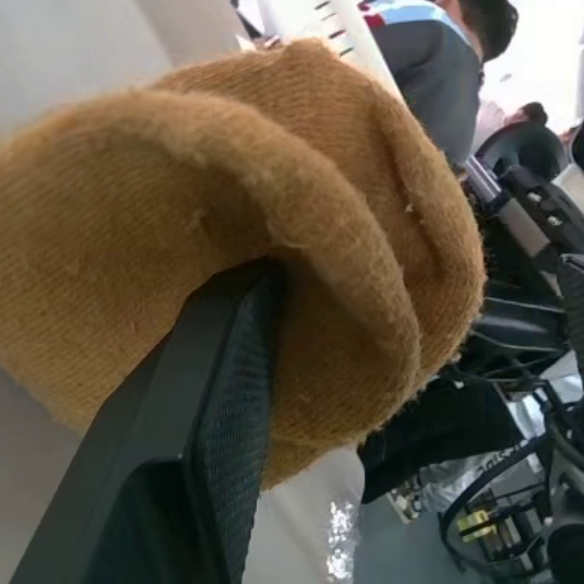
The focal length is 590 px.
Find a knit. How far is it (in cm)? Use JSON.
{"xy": [59, 252], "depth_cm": 8.9}
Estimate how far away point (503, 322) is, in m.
0.146
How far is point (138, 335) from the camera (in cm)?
10.1
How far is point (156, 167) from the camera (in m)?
0.084
